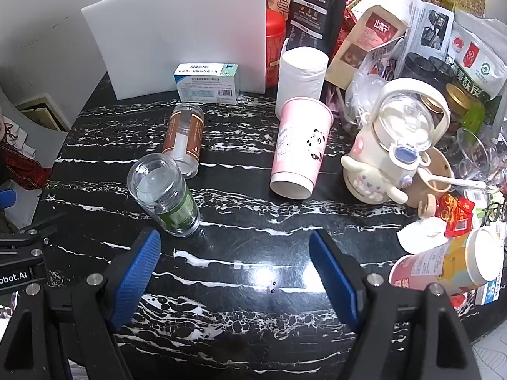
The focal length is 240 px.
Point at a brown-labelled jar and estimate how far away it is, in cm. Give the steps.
Position in the image: (184, 138)
Endpoints: (164, 137), (201, 142)
Span in the image = sqrt((201 - 164)^2 + (142 - 137)^2) = 37 px
Actual span ≈ 5.9 cm
Depth = focal length * actual span / span in the image = 240 * 5.9 / 37 = 38.3 cm
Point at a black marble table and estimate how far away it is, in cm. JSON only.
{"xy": [255, 304], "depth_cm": 27.1}
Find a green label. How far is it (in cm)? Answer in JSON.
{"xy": [178, 213], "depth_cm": 25.9}
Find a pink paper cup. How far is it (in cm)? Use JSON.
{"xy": [299, 146], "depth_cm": 31.6}
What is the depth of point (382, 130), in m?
0.237
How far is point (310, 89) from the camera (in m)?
0.355
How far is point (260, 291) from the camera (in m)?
0.281
